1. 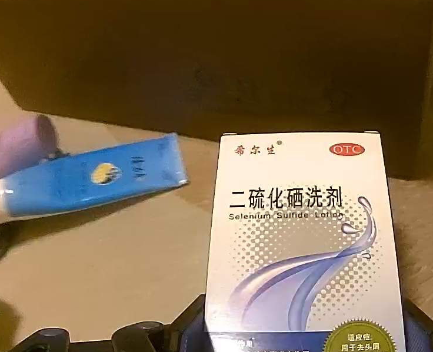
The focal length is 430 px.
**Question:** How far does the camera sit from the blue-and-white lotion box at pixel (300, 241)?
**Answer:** 12.6 centimetres

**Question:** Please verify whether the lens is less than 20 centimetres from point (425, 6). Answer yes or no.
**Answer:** Yes

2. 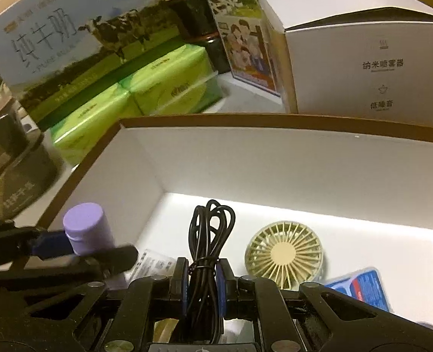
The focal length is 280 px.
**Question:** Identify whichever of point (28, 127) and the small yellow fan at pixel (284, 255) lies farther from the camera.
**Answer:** Point (28, 127)

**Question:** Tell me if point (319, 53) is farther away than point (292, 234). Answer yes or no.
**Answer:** No

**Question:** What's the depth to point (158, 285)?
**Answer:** 9.0 centimetres

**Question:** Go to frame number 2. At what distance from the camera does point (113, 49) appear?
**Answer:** 37.6 centimetres

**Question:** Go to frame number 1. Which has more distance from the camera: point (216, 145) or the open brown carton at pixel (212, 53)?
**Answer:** Point (216, 145)

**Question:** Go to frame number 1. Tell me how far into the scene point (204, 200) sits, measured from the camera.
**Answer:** 25.8 centimetres

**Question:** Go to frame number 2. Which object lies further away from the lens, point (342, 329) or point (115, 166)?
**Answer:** Point (115, 166)

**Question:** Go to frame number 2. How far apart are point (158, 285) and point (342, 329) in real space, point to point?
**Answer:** 6.1 centimetres

